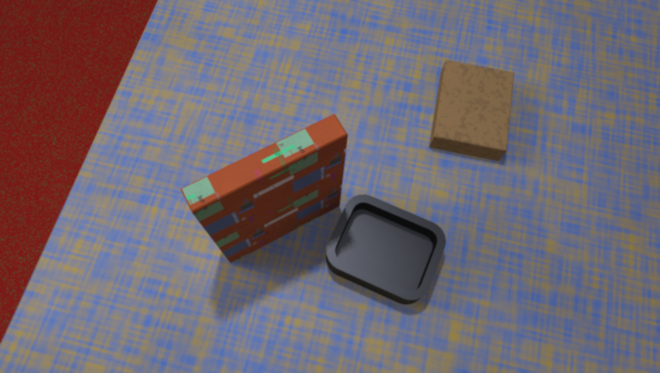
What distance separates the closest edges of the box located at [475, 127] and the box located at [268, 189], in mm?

About 86 mm

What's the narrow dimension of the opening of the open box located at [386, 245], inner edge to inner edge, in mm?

About 46 mm

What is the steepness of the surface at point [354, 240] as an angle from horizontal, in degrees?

About 0 degrees

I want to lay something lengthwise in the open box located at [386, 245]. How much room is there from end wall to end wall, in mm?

About 63 mm

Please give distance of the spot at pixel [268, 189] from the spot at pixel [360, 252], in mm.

About 112 mm

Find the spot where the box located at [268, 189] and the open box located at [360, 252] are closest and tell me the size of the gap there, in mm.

About 6 mm

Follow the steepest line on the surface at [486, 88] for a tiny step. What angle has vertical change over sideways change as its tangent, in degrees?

About 0 degrees

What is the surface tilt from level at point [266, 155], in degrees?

About 0 degrees

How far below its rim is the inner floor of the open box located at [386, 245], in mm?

About 16 mm

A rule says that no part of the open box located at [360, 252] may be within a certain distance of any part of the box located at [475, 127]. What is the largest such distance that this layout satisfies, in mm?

About 65 mm

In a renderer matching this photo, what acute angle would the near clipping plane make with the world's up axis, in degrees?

About 69 degrees

